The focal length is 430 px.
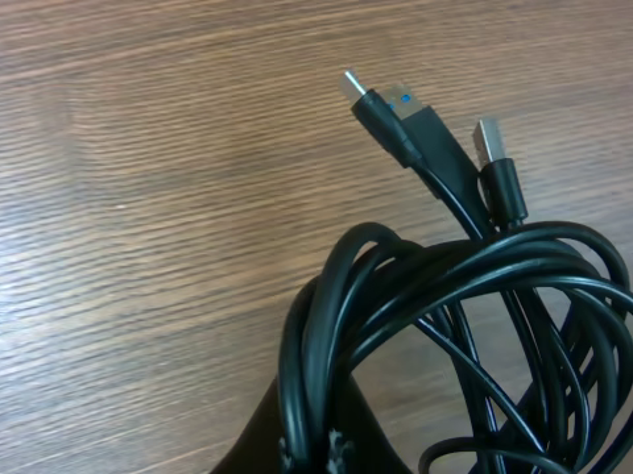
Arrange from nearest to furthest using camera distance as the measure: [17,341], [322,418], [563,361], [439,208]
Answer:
[322,418]
[563,361]
[17,341]
[439,208]

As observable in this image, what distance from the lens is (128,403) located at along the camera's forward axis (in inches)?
6.19

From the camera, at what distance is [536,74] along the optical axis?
19.8 cm

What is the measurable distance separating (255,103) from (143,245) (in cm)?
7.1

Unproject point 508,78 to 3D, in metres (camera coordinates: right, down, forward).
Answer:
(0.088, -0.073, 0.195)

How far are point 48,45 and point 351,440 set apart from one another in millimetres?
178

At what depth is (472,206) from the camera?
11.0 cm

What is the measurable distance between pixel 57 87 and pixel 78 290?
0.252ft

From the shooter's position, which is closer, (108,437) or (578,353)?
(578,353)

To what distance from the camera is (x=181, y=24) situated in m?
0.170

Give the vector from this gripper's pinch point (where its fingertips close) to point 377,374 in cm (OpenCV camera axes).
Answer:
(2.6, 2.2, 7.9)

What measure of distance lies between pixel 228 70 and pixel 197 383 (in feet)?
0.407

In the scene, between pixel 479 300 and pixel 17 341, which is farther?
pixel 479 300

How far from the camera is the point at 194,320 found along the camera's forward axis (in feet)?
0.536

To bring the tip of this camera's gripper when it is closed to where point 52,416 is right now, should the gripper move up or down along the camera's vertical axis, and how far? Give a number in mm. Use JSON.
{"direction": "down", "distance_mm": 31}

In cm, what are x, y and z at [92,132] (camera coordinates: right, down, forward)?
(-8.5, -4.0, 16.1)

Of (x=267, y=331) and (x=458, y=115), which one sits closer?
(x=267, y=331)

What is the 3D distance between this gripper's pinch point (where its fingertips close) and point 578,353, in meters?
0.071

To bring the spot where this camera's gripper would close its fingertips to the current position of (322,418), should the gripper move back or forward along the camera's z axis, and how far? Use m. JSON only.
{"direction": "back", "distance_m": 0.023}

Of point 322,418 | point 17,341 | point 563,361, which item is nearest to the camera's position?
point 322,418

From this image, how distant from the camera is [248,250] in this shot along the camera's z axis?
6.64 inches

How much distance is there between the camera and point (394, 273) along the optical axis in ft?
0.304

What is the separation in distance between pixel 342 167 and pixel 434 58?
2.62 inches

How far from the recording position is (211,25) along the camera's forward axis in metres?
0.172

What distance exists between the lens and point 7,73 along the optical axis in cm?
15.7

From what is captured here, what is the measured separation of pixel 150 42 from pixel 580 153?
196 mm

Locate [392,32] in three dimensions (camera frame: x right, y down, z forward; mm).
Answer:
(33, -90, 186)
